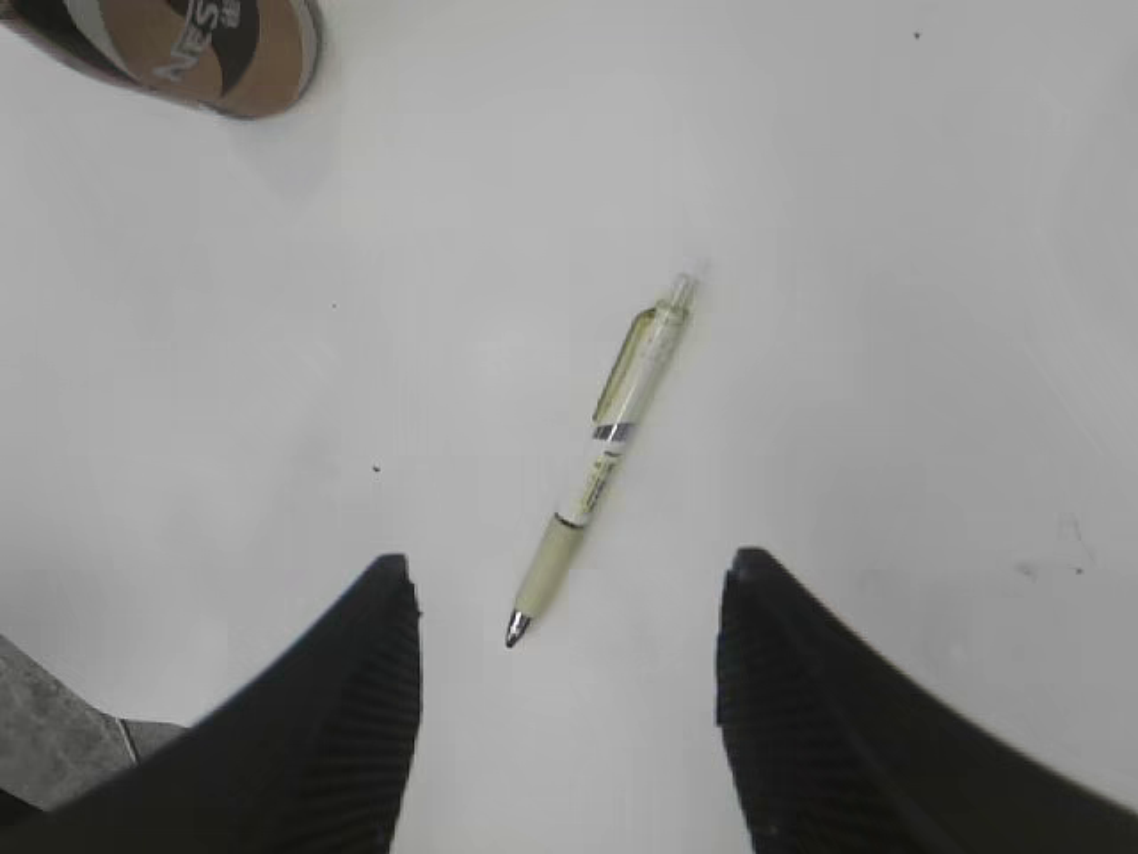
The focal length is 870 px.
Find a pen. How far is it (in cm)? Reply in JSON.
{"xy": [601, 458], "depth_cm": 29.7}
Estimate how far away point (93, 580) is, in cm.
39.8
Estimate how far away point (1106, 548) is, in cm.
25.7
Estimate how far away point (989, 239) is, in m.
0.260
